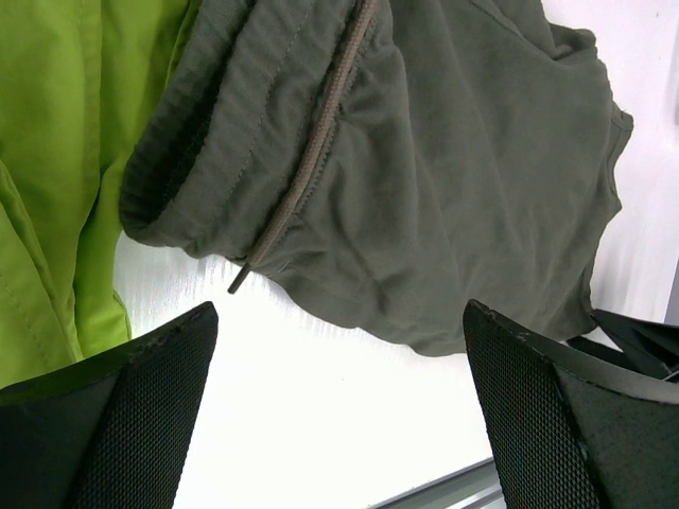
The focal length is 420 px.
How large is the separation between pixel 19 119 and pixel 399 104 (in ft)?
0.438

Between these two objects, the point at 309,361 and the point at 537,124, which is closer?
the point at 309,361

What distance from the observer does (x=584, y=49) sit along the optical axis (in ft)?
0.885

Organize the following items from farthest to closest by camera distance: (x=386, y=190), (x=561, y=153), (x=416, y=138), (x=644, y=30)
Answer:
(x=644, y=30) → (x=561, y=153) → (x=416, y=138) → (x=386, y=190)

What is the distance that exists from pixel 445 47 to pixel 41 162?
0.187 meters

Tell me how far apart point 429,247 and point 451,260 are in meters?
0.032

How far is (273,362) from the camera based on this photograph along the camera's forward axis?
22.0cm

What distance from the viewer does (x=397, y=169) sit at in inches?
7.10

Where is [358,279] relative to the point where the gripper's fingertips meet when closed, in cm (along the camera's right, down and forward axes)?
(1.2, -0.5, 6.4)

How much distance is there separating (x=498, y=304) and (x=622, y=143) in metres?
0.243

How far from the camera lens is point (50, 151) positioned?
0.131m

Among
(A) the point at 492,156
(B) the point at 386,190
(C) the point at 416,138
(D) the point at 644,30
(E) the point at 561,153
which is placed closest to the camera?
(B) the point at 386,190

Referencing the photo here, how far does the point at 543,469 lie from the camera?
88 mm

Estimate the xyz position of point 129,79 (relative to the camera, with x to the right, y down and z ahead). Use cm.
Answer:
(-7.5, -6.3, 14.8)

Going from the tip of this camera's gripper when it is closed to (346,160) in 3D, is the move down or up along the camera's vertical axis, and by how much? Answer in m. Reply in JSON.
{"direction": "up", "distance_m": 0.057}

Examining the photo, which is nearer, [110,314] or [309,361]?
[110,314]

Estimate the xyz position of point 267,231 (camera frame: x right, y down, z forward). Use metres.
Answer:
(-0.028, -0.009, 0.166)

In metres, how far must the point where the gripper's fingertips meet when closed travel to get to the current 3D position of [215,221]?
0.053

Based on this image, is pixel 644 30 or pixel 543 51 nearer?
pixel 543 51

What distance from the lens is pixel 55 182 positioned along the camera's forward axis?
0.436ft

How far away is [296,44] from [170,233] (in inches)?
3.12

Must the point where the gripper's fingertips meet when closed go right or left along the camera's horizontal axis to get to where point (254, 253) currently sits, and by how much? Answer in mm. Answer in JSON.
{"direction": "left", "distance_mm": 33}

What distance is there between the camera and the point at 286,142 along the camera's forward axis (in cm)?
15.3

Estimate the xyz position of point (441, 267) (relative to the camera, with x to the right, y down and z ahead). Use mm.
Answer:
(59, 7, 233)

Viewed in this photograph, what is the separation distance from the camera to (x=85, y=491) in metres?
0.074

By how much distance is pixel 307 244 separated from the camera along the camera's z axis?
7.15 inches

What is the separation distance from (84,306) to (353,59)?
0.135 metres
